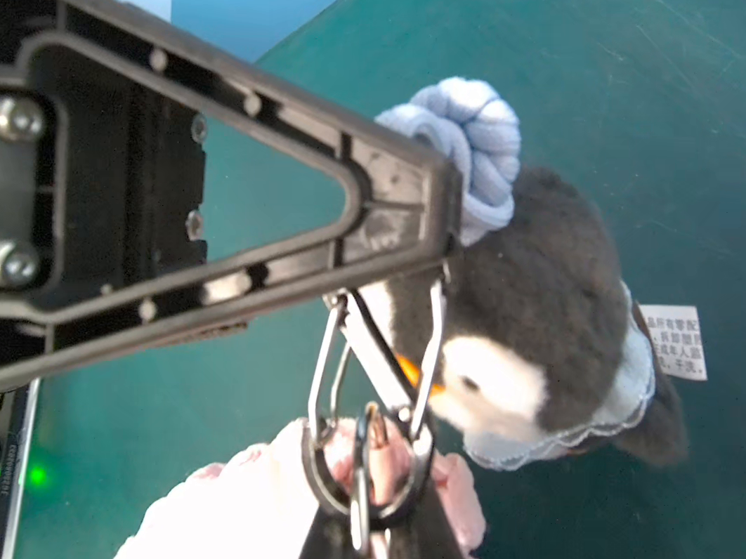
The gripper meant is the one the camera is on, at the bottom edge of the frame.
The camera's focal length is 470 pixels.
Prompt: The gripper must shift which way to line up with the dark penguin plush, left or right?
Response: Right.

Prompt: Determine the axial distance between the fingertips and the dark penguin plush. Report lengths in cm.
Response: 3.1 centimeters.

